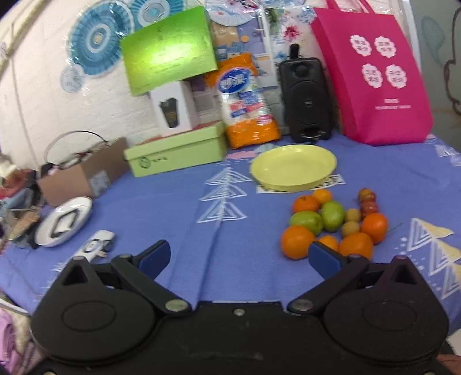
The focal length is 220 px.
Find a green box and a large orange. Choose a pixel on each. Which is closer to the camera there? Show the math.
Green box: pixel (172, 50), depth ≈ 48.3 cm
Large orange: pixel (296, 238), depth ≈ 24.9 cm
Compare the depths: 24.9 < 48.3
Closer to the camera: large orange
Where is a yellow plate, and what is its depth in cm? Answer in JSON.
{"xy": [292, 168], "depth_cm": 46.2}
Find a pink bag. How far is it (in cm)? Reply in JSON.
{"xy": [373, 72], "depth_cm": 42.8}
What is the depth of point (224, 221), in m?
0.352
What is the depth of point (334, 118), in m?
0.571
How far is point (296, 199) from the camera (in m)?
0.333
